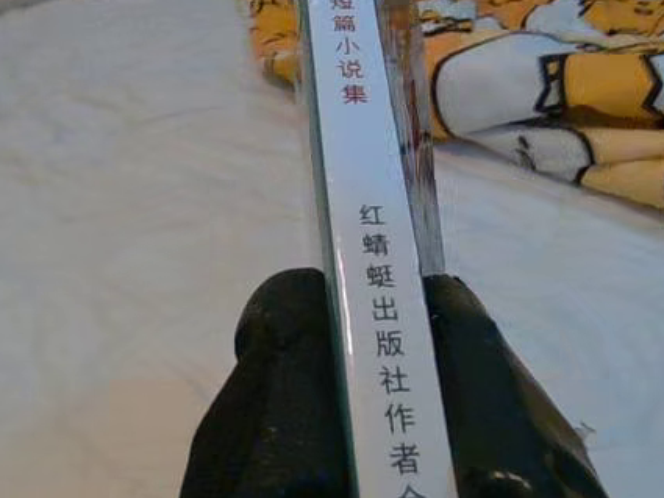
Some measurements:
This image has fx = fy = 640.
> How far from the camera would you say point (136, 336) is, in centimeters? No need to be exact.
About 38 cm
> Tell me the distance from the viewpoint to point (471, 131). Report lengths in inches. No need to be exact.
About 19 in
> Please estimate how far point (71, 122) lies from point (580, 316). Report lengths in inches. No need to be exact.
About 20 in
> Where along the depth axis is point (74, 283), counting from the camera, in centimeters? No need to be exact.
About 43 cm
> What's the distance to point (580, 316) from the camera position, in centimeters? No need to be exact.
About 35 cm
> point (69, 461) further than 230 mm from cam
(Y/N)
Y
